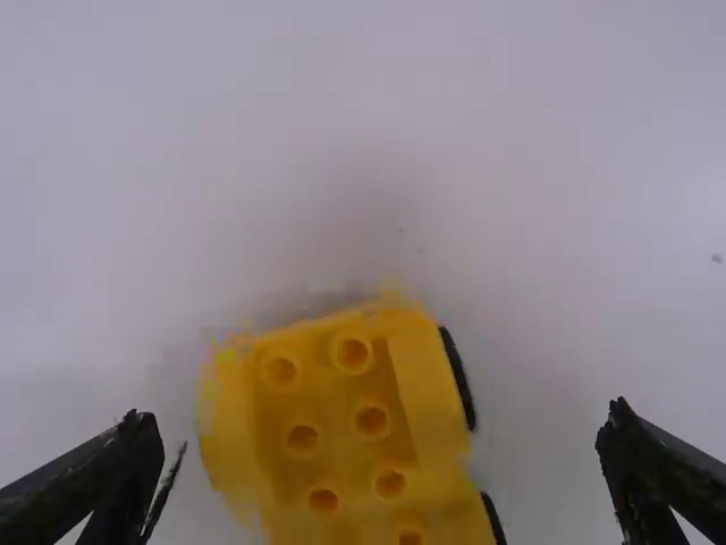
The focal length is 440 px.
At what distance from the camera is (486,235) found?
119 mm

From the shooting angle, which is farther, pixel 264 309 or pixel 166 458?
pixel 264 309

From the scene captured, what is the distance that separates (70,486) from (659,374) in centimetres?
14.0

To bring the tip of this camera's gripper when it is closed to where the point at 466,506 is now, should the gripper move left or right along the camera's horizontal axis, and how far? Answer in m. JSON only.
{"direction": "right", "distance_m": 0.022}

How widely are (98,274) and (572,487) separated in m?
0.15

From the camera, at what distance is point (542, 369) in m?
0.12

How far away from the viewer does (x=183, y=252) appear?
0.391 ft

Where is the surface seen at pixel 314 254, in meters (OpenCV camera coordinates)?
(-0.016, -0.006, 0.120)

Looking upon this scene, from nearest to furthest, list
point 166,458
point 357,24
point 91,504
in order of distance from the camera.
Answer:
1. point 91,504
2. point 166,458
3. point 357,24

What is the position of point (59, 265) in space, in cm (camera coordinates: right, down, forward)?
(-8.5, -0.3, 11.9)

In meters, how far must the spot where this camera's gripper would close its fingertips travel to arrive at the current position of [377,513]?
0.02

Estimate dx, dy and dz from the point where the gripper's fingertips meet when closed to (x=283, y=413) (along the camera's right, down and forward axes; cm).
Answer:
(-2.1, -0.3, 0.6)

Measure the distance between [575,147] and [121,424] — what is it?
14.5cm

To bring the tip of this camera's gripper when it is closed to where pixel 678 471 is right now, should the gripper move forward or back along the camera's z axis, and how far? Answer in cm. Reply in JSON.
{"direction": "back", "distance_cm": 2.5}

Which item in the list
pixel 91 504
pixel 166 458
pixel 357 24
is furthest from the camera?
pixel 357 24

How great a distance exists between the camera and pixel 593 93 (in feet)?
0.38

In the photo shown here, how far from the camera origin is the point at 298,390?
0.328ft

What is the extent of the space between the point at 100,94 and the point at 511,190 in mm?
110

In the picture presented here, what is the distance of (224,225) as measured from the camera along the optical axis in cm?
11.8

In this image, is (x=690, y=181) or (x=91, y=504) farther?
(x=690, y=181)

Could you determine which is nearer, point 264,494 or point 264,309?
point 264,494

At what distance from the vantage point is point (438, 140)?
11.6 cm

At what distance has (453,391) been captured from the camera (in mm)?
94

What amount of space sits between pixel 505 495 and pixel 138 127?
5.69 inches

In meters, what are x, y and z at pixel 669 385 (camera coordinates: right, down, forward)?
(0.085, 0.031, 0.125)

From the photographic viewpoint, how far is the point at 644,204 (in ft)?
0.39
